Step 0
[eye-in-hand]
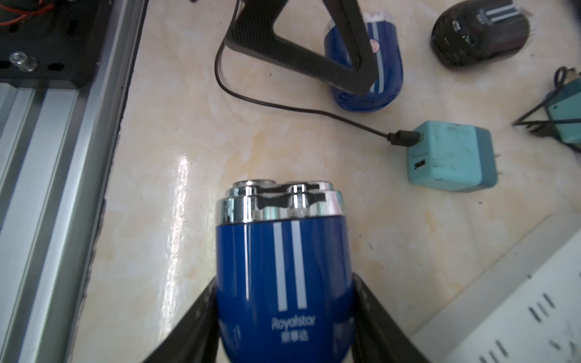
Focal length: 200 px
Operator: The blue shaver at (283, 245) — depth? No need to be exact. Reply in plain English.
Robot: The camera is 71 mm from the blue shaver at (283, 245).
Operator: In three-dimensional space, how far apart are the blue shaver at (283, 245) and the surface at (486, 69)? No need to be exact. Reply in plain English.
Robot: Around 254 mm.
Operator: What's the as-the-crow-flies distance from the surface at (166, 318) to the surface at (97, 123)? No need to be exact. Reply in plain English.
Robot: About 134 mm apart.
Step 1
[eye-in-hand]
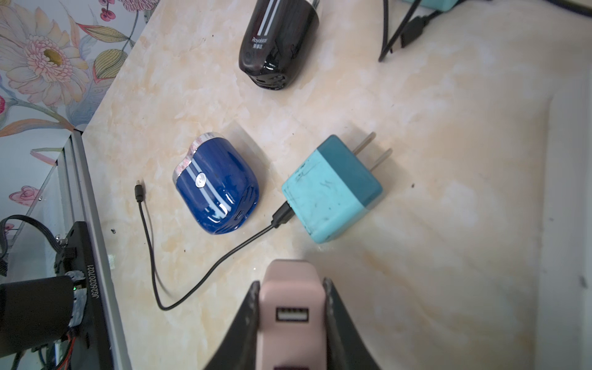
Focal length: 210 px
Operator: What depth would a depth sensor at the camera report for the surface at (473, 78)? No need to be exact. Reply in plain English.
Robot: Approximately 111 mm.
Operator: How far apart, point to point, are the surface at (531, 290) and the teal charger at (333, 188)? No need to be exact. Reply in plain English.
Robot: ~89 mm
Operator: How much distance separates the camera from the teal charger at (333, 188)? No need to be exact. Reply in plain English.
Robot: 108 mm, roughly.
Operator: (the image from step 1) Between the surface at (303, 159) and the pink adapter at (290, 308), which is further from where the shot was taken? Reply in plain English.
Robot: The surface at (303, 159), I'd say.
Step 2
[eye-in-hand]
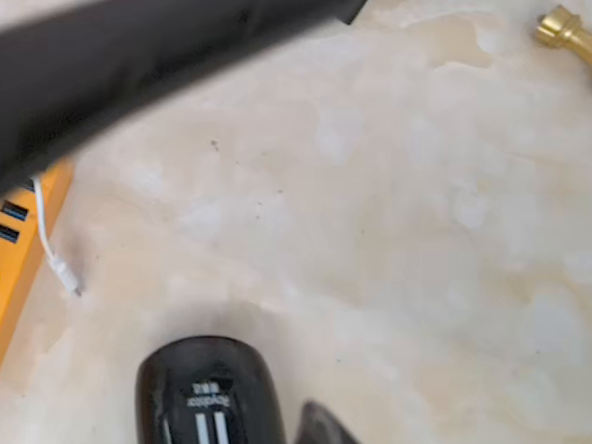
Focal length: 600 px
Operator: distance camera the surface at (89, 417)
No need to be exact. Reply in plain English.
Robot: Close to 261 mm.
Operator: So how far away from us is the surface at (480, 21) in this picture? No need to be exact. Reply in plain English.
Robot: About 345 mm.
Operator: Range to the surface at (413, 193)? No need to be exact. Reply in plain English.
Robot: Depth: 317 mm.
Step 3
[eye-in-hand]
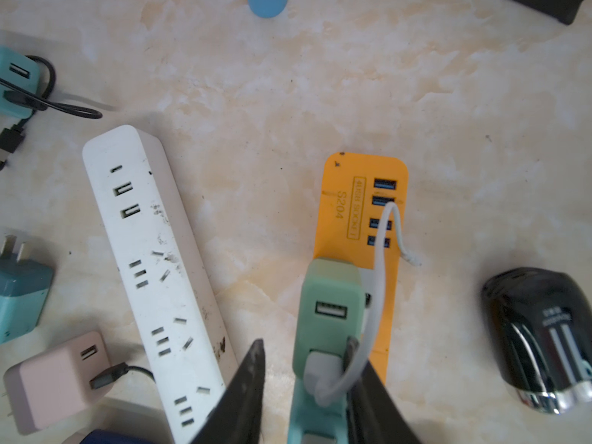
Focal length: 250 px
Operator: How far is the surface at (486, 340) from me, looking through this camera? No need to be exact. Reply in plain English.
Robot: That's 170 mm.
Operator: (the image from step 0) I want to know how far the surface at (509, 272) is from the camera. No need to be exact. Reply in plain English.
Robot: Approximately 140 mm.
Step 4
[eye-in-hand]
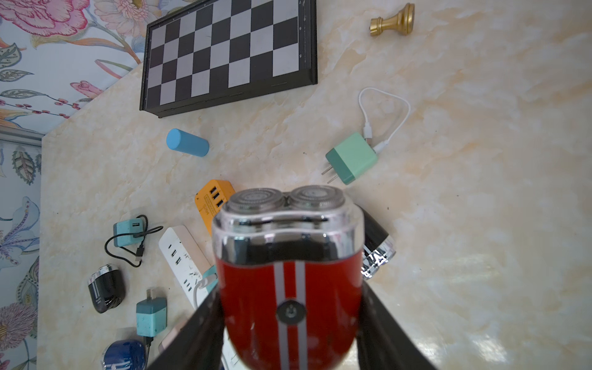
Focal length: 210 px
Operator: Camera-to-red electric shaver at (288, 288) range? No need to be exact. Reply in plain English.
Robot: 65 mm, roughly.
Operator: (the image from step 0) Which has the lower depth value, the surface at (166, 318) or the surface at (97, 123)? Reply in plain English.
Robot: The surface at (166, 318) is nearer.
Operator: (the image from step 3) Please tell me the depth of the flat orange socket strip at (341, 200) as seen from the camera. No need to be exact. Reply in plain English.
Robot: The camera is 147 mm from the flat orange socket strip at (341, 200).
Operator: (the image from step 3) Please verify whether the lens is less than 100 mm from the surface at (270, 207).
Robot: No.
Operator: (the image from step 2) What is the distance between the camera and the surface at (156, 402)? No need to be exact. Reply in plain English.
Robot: It's roughly 243 mm from the lens.
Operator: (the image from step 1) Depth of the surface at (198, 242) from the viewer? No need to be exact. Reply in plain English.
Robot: I'd estimate 182 mm.
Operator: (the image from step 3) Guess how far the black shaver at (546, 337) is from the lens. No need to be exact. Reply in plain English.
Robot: Maybe 137 mm.
